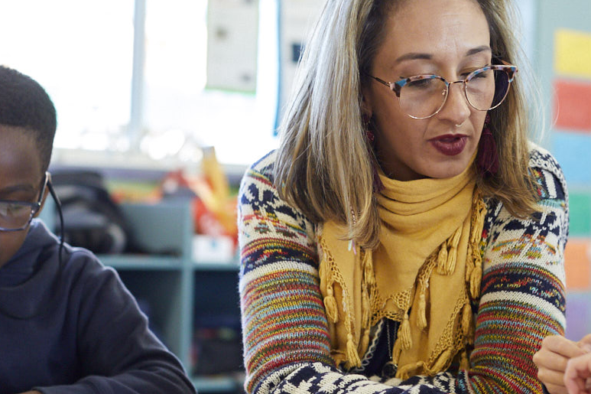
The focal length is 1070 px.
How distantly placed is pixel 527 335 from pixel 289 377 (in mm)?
308

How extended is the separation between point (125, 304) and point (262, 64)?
2.87 m

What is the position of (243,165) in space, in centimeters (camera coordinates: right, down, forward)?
(-21, -13, 438)

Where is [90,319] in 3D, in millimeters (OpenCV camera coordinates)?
(-312, 187, 1689)

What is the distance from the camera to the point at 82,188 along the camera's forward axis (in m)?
3.49

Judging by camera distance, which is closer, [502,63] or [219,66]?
[502,63]

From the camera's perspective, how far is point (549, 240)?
1.46m

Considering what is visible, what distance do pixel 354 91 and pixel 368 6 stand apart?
13 cm

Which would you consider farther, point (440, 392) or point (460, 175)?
point (460, 175)

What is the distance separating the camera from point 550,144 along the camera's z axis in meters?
4.33

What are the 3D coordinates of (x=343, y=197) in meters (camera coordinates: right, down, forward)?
(0.07, 0.00, 1.53)

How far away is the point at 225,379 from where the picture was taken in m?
3.69

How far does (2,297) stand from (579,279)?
126 inches

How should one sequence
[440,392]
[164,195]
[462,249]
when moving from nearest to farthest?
[440,392] → [462,249] → [164,195]

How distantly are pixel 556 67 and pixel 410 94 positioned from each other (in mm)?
2983

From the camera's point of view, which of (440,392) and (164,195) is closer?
(440,392)

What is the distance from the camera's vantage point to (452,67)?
59.1 inches

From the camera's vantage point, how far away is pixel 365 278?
1.52 m

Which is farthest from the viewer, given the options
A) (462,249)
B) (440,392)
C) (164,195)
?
(164,195)

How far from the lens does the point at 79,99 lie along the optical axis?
416cm

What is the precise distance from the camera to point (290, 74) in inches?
177

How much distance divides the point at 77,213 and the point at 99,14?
1.16m

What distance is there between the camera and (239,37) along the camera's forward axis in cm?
440
